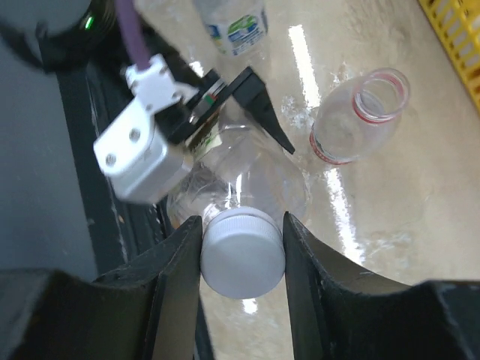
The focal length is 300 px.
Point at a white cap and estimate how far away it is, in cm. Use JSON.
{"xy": [242, 251], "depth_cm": 12.7}
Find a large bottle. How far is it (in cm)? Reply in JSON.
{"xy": [235, 22], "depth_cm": 27.9}
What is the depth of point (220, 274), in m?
0.13
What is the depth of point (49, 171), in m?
0.45
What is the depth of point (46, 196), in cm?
44.9
